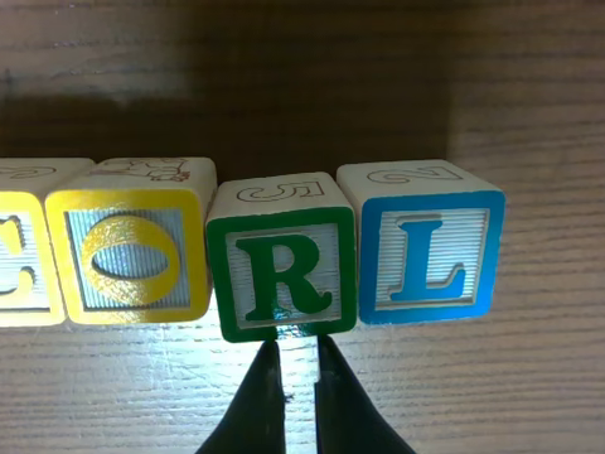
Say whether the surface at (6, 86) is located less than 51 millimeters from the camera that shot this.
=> No
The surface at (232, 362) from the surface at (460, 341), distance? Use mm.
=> Roughly 73 millimeters
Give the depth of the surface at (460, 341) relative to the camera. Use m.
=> Roughly 0.133 meters
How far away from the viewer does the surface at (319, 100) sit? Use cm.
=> Roughly 10.3 centimeters
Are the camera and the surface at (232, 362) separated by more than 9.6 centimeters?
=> Yes
